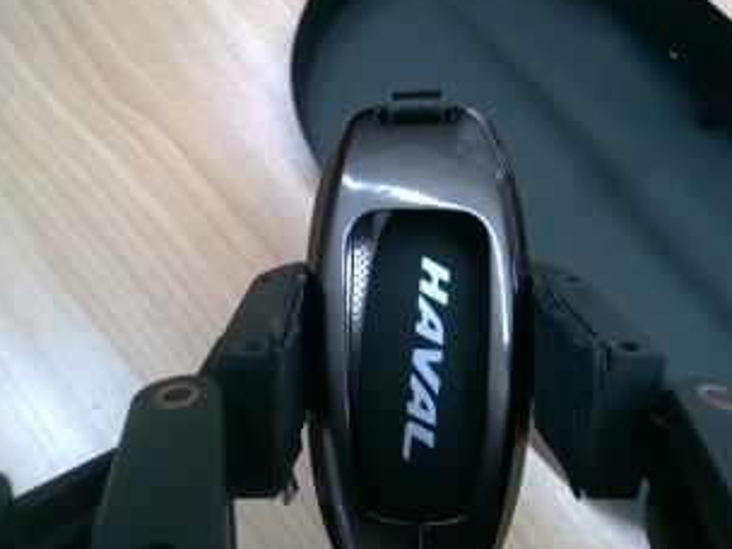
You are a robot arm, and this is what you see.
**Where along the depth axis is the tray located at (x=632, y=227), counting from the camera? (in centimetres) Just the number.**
21.2

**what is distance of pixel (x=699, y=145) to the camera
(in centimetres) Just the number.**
21.5

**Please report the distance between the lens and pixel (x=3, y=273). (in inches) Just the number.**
9.0

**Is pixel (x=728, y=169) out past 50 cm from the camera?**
nope

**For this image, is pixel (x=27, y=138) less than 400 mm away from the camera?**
yep

